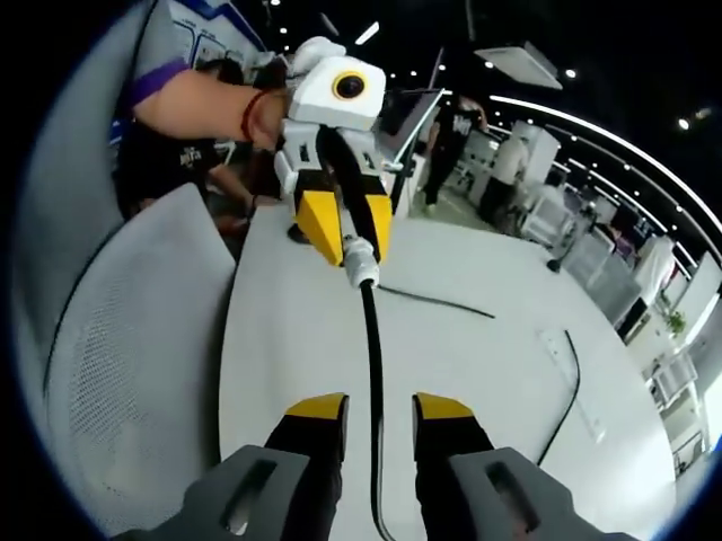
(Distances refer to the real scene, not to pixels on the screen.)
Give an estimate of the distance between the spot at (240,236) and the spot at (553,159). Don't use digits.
Five hundred seventy-one centimetres
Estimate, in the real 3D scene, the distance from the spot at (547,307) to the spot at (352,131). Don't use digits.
Sixty-four centimetres
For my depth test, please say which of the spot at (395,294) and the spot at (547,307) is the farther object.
The spot at (547,307)
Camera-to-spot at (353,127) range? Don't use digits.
Eighteen centimetres
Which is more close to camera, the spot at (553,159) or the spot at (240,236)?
The spot at (240,236)
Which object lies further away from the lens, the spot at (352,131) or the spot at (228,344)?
The spot at (228,344)
